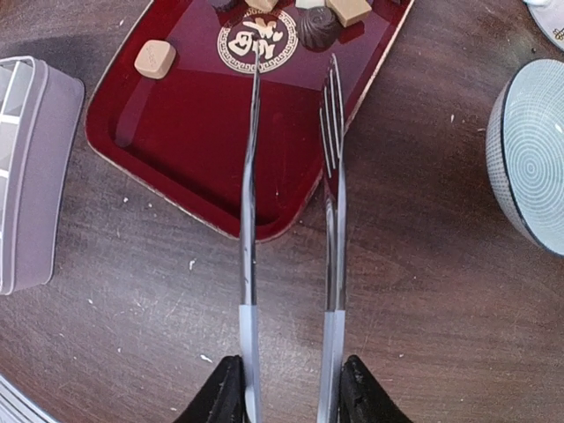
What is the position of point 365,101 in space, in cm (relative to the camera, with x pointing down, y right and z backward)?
(-6.7, 5.0, -17.5)

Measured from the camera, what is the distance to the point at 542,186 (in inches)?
5.90

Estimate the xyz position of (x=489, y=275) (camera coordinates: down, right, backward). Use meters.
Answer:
(0.045, 0.139, -0.168)

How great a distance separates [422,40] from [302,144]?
0.116 m

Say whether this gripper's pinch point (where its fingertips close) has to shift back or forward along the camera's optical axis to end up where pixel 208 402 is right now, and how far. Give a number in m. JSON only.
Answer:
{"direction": "back", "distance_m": 0.029}

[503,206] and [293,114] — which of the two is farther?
[293,114]

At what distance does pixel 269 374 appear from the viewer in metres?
0.183

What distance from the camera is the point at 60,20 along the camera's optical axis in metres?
0.198

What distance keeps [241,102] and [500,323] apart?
238mm

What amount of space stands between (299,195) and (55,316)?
23.9 cm

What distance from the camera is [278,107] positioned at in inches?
7.03

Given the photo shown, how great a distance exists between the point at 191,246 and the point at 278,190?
0.219 feet

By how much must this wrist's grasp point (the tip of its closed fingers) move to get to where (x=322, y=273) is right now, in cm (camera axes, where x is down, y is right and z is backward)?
(-1.5, 2.0, -8.7)

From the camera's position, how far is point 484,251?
0.554 ft

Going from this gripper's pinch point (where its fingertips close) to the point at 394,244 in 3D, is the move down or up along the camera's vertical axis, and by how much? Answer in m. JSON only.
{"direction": "up", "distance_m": 0.033}

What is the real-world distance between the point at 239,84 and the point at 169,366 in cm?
20.5

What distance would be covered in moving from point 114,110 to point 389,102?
7.62 inches

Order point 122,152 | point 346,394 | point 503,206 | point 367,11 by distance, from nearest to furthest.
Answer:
point 346,394
point 503,206
point 367,11
point 122,152

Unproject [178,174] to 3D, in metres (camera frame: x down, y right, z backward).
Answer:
(-0.022, -0.069, -0.184)

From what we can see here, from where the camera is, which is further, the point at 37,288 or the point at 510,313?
the point at 37,288

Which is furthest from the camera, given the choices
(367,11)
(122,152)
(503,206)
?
(122,152)

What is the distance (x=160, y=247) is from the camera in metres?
0.188

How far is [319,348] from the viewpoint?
180 millimetres

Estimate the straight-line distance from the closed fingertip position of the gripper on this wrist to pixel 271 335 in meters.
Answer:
0.095

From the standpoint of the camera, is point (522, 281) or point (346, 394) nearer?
point (346, 394)

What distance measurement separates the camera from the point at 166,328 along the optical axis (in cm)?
18.9

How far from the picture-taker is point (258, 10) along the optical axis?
178 mm
